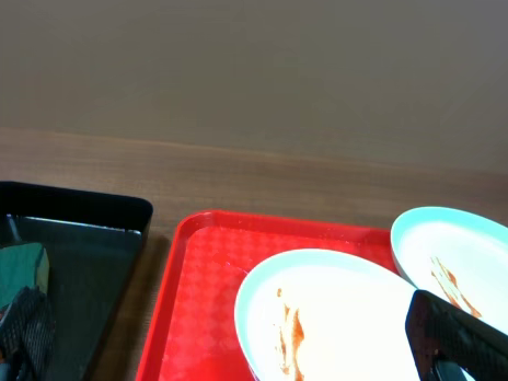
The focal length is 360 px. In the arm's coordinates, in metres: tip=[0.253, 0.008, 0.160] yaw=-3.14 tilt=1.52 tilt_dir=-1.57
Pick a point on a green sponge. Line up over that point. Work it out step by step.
Green sponge: at (7, 269)
Spot straight below the gripper: below the picture
Error right in the picture: about -0.163 m
Error up in the picture: about 0.145 m
Picture right, in the arm's axes = (cos(yaw), sin(yaw)) = (cos(-3.14), sin(-3.14)) = (-1.000, -0.002)
Picture up, in the arm's axes = (-sin(yaw), cos(yaw)) = (0.002, -1.000)
Move = error right * picture right + error up * picture up = -0.163 * (-1.000, -0.002) + 0.145 * (0.002, -1.000) = (0.163, -0.145) m
Goal = tip + move = (0.253, 0.008) + (0.163, -0.145) = (0.416, -0.137) m
Distance to move = sqrt(0.163^2 + (-0.145)^2) = 0.218 m
Lined up before the move (within 0.02 m)? 0.218 >= 0.02, so no
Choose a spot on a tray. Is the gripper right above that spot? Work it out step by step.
Tray: at (90, 226)
Spot straight below the gripper: below the picture
Error right in the picture: about -0.135 m
Error up in the picture: about 0.246 m
Picture right, in the arm's axes = (cos(yaw), sin(yaw)) = (cos(-3.14), sin(-3.14)) = (-1.000, -0.002)
Picture up, in the arm's axes = (-sin(yaw), cos(yaw)) = (0.002, -1.000)
Move = error right * picture right + error up * picture up = -0.135 * (-1.000, -0.002) + 0.246 * (0.002, -1.000) = (0.135, -0.246) m
Goal = tip + move = (0.253, 0.008) + (0.135, -0.246) = (0.388, -0.238) m
Distance to move = sqrt(0.135^2 + (-0.246)^2) = 0.281 m
Lined up (within 0.02 m)? 0.281 >= 0.02, so no
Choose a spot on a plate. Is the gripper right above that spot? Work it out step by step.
Plate: at (343, 277)
Spot straight below the gripper: below the picture
Error right in the picture: about 0.129 m
Error up in the picture: about 0.195 m
Picture right, in the arm's axes = (cos(yaw), sin(yaw)) = (cos(-3.14), sin(-3.14)) = (-1.000, -0.002)
Picture up, in the arm's axes = (-sin(yaw), cos(yaw)) = (0.002, -1.000)
Move = error right * picture right + error up * picture up = 0.129 * (-1.000, -0.002) + 0.195 * (0.002, -1.000) = (-0.129, -0.195) m
Goal = tip + move = (0.253, 0.008) + (-0.129, -0.195) = (0.124, -0.187) m
Distance to move = sqrt((-0.129)^2 + (-0.195)^2) = 0.234 m
Lined up (within 0.02 m)? 0.234 >= 0.02, so no
